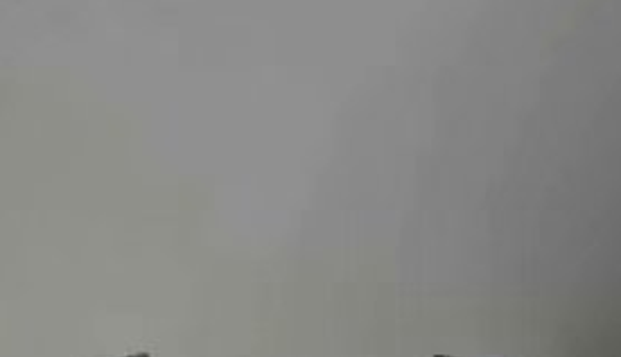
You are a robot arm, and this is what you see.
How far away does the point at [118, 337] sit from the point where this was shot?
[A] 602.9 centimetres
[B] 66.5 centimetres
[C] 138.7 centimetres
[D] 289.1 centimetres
[B]
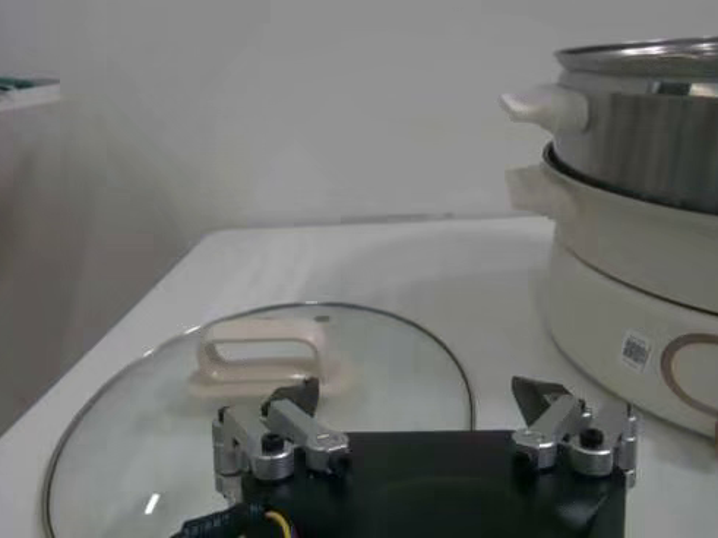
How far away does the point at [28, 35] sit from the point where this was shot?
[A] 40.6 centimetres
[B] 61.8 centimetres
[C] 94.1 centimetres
[B]
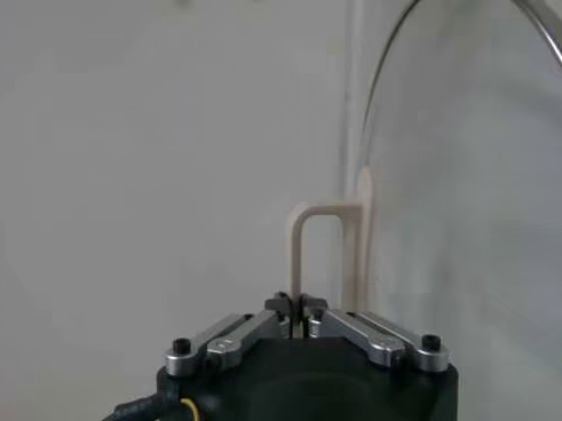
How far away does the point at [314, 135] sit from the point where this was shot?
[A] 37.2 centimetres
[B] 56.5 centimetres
[B]
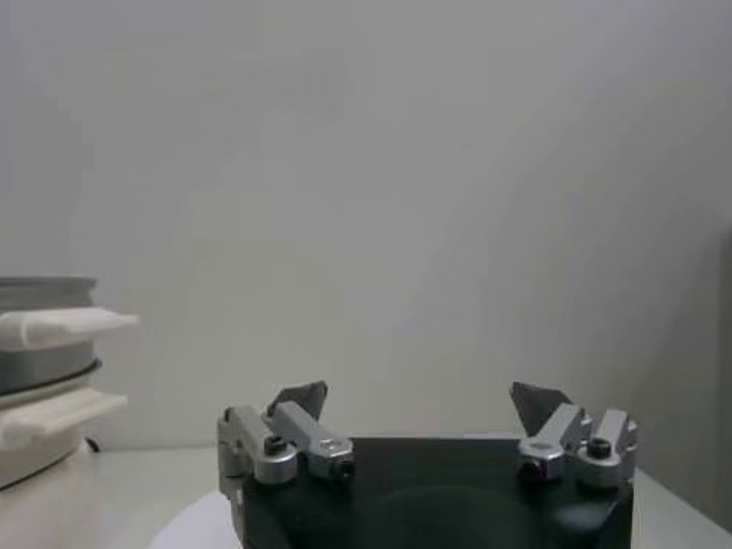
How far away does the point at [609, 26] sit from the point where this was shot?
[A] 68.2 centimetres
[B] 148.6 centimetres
[A]
